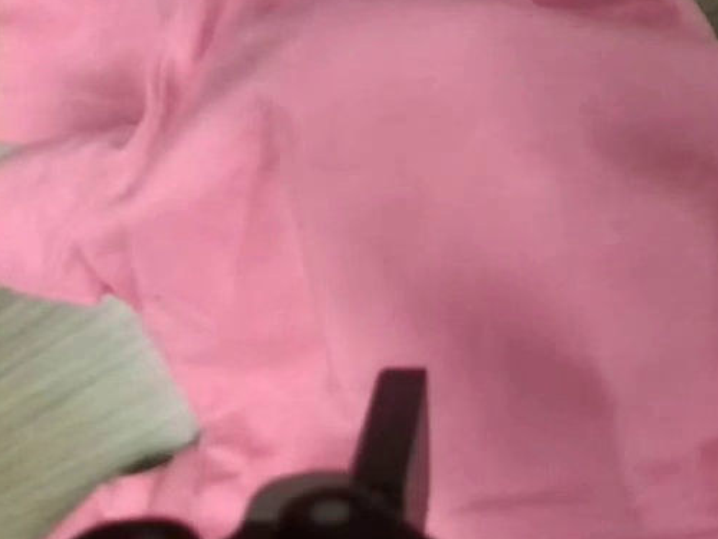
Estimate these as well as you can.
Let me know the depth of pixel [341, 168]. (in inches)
roughly 8.5 inches

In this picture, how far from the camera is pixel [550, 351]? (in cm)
roughly 22.0 centimetres

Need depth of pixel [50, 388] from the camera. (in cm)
roughly 28.9 centimetres

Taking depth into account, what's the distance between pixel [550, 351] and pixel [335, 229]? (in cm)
roughly 5.2 centimetres

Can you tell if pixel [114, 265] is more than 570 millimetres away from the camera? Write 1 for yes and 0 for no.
0

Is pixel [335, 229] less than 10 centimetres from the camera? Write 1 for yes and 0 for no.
0

